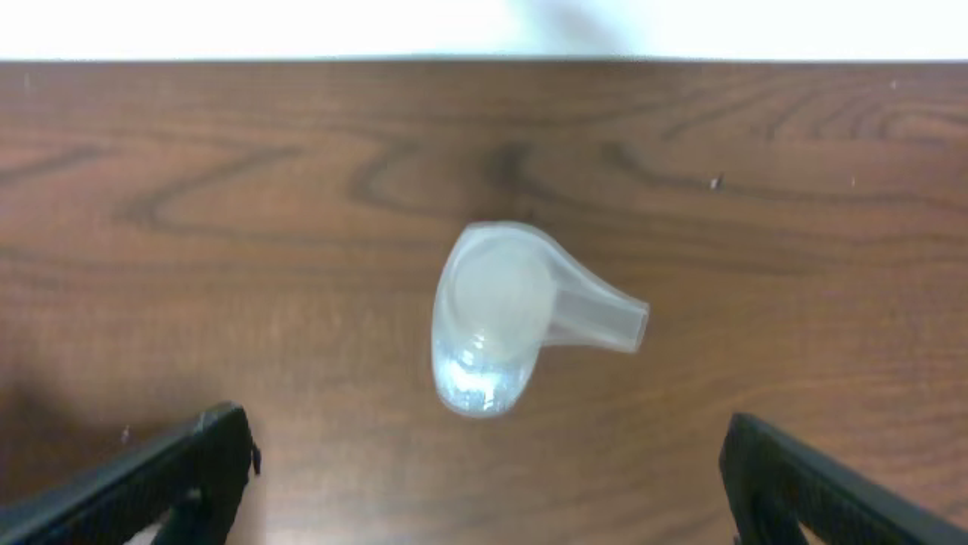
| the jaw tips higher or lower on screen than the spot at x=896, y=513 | higher |
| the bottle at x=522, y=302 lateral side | right |
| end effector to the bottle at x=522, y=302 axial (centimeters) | 4.8 |
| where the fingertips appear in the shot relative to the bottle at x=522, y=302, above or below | below |
